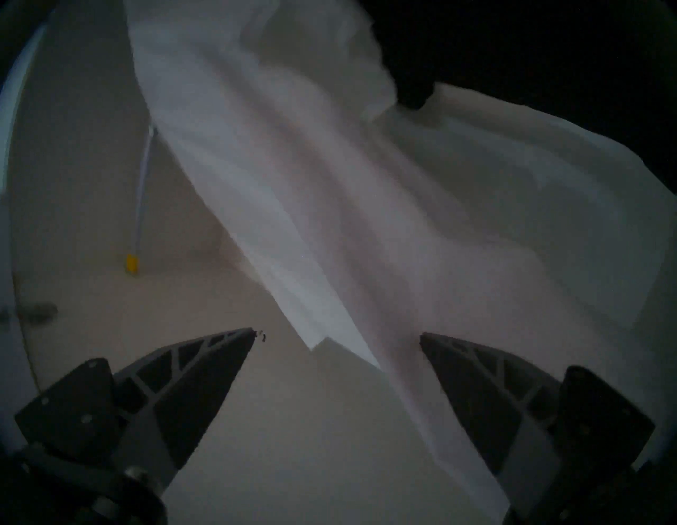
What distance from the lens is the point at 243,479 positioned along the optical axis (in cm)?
29.1

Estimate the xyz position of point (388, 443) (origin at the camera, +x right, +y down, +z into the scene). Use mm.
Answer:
(87, 311, 415)

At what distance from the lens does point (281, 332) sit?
577mm

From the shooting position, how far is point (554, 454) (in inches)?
1.70

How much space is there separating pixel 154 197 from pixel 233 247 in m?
0.263

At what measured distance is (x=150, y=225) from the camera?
54.3cm

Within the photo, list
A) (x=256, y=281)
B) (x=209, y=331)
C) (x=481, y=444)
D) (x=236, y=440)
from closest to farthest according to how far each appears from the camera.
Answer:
(x=481, y=444)
(x=236, y=440)
(x=209, y=331)
(x=256, y=281)

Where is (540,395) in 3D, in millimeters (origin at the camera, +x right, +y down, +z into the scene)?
(57, 37, 62)

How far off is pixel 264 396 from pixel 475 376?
427mm

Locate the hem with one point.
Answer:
[347, 347]

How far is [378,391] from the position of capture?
1.697ft

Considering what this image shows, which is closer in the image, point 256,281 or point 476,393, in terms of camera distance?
point 476,393

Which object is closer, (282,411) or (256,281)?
(282,411)

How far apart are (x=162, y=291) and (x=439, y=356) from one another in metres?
0.624

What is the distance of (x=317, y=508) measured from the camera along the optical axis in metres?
0.288

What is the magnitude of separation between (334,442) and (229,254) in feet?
1.889

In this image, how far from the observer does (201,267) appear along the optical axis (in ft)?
2.229

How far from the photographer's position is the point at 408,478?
365 millimetres
